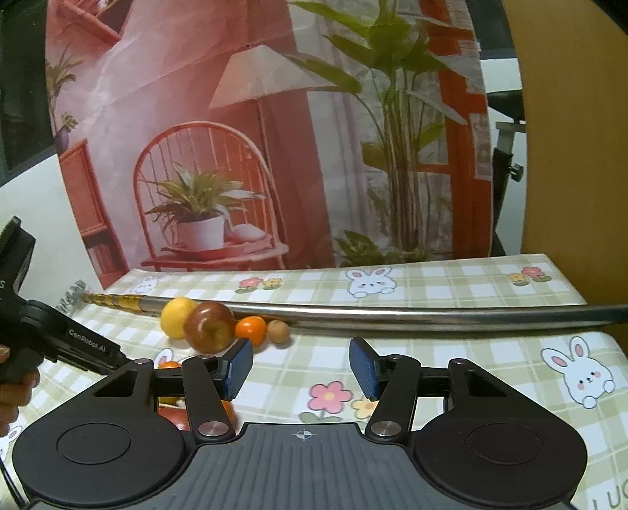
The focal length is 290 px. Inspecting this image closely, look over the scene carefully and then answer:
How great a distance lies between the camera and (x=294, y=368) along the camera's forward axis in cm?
30.2

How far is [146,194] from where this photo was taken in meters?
0.70

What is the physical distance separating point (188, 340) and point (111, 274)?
0.75 meters

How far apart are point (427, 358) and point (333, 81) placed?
53.5 cm

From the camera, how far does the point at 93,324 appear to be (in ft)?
1.49

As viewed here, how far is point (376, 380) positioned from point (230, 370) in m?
0.05

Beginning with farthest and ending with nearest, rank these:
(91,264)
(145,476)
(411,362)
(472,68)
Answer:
(91,264), (472,68), (411,362), (145,476)

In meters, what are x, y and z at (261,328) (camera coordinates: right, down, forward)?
(-0.048, 0.063, 0.340)

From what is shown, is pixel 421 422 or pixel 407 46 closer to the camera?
pixel 421 422

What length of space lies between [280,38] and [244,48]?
80 mm

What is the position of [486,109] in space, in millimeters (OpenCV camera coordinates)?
(389, -349, 456)

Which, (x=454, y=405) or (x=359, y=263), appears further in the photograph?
(x=359, y=263)

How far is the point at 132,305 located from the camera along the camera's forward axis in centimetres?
46.4

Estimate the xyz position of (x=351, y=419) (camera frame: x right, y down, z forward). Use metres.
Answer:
(0.043, 0.126, 0.233)

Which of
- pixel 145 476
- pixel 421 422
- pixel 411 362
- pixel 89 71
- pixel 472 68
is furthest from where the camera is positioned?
pixel 89 71

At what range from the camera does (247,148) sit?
605 millimetres

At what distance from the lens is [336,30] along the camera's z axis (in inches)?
17.39

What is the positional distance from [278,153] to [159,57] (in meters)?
0.41

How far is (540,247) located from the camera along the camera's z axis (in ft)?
1.30

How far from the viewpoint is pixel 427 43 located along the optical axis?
1.369ft

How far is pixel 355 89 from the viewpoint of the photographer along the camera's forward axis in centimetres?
50.4

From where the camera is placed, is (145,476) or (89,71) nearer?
(145,476)

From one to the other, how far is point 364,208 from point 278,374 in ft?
1.47
